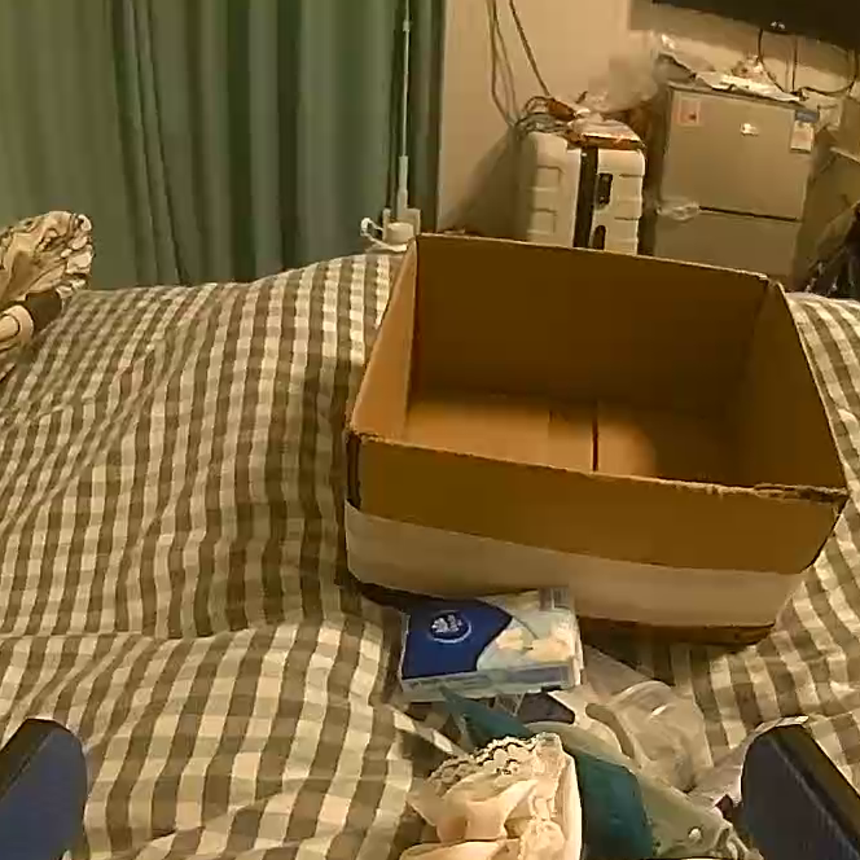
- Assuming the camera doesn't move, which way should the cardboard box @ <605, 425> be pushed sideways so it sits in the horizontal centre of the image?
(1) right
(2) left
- 2
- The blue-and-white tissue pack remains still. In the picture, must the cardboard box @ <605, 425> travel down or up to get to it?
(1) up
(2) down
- 2
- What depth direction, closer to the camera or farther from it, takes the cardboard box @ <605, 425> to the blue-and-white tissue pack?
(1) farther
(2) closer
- 2
